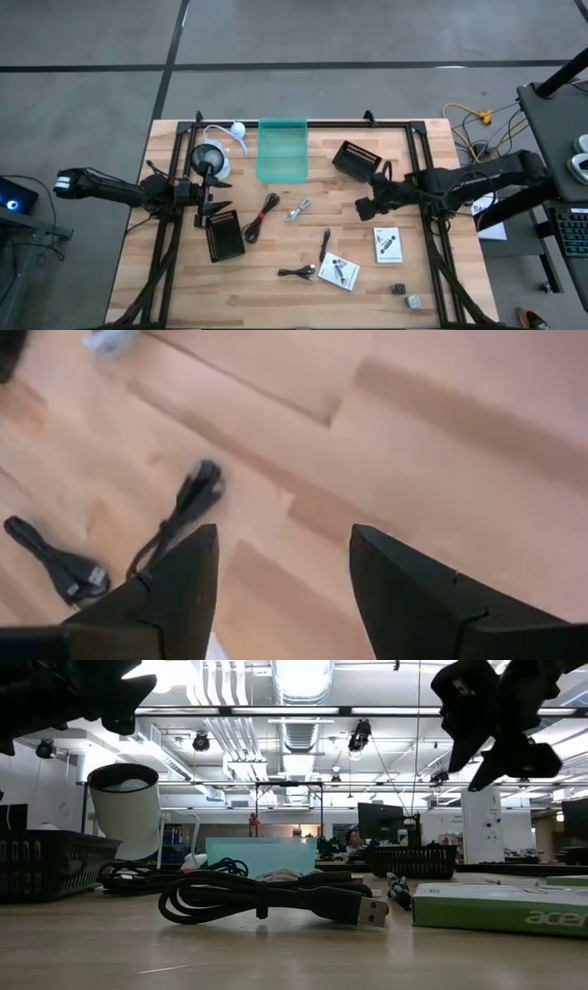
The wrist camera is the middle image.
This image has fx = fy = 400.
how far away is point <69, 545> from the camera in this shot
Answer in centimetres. About 32.6 cm
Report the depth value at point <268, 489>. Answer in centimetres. About 24.7 cm
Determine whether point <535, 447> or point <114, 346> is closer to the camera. Point <535, 447>
